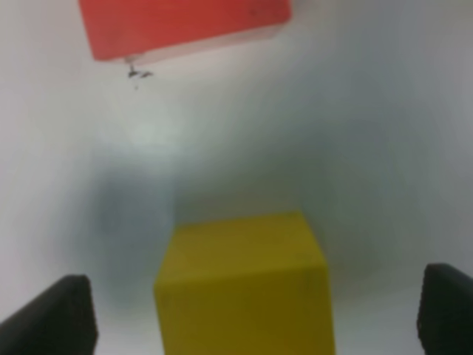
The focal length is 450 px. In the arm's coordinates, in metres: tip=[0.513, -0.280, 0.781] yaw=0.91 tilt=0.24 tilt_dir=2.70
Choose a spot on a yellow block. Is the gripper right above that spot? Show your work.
Yellow block: pixel (240, 284)
Spot straight below the gripper: (247, 290)
Offset right in the image ≈ -0.001 m
Offset up in the image ≈ 0.008 m
Image right, in the arm's axes = (cos(yaw), sin(yaw)) = (cos(0.91), sin(0.91)) = (0.614, 0.790)
Image up, in the arm's axes = (-sin(yaw), cos(yaw)) = (-0.790, 0.614)
Move = offset right · image right + offset up · image up = -0.001 · (0.614, 0.790) + 0.008 · (-0.790, 0.614) = (-0.007, 0.004) m
Goal = tip + move = (0.513, -0.280) + (-0.007, 0.004) = (0.506, -0.276) m
Distance to move = √((-0.007)² + 0.004²) = 0.008 m
Lined up (within 0.02 m)? 0.008 < 0.02, so yes
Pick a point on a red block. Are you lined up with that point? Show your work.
Red block: pixel (185, 25)
Spot straight below the gripper: (247, 290)
Offset right in the image ≈ -0.012 m
Offset up in the image ≈ 0.064 m
Image right, in the arm's axes = (cos(yaw), sin(yaw)) = (cos(0.91), sin(0.91)) = (0.614, 0.790)
Image up, in the arm's axes = (-sin(yaw), cos(yaw)) = (-0.790, 0.614)
Move = offset right · image right + offset up · image up = -0.012 · (0.614, 0.790) + 0.064 · (-0.790, 0.614) = (-0.058, 0.030) m
Goal = tip + move = (0.513, -0.280) + (-0.058, 0.030) = (0.455, -0.250) m
Distance to move = √((-0.058)² + 0.030²) = 0.065 m
Lined up (within 0.02 m)? 0.065 ≥ 0.02, so no
